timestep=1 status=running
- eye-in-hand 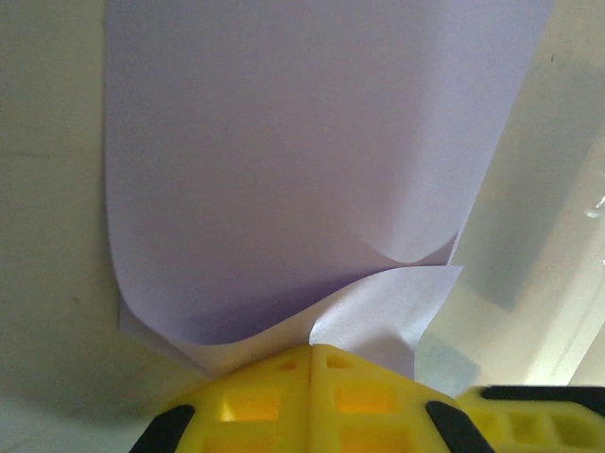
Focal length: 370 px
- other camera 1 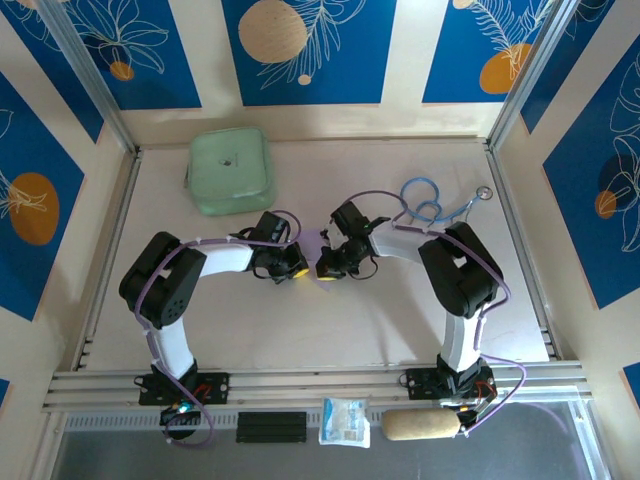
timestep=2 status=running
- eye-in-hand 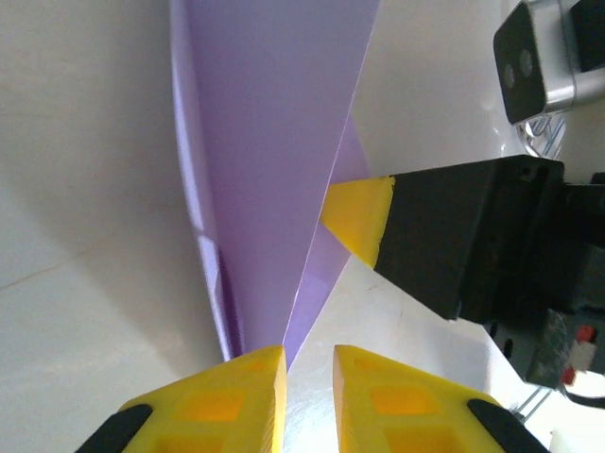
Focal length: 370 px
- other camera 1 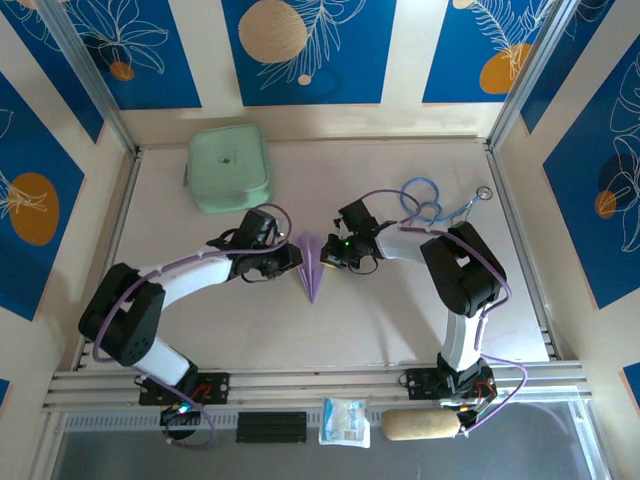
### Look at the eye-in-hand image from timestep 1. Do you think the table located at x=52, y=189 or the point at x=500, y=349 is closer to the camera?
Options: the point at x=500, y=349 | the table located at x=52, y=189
the table located at x=52, y=189

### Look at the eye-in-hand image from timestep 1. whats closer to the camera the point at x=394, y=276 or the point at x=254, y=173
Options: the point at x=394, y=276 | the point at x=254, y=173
the point at x=254, y=173

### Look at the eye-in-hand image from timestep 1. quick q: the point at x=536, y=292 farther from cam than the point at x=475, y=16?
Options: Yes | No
Yes

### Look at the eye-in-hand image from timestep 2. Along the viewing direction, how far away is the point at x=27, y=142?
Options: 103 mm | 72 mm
103 mm

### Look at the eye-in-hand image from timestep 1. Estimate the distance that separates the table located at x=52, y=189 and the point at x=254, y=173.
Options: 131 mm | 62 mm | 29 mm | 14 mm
29 mm

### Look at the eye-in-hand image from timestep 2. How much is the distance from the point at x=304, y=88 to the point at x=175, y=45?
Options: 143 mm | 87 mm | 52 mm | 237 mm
52 mm

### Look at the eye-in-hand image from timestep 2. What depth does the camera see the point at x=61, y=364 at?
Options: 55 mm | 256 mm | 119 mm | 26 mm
119 mm

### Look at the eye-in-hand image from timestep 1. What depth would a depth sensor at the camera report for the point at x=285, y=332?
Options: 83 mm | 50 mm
83 mm

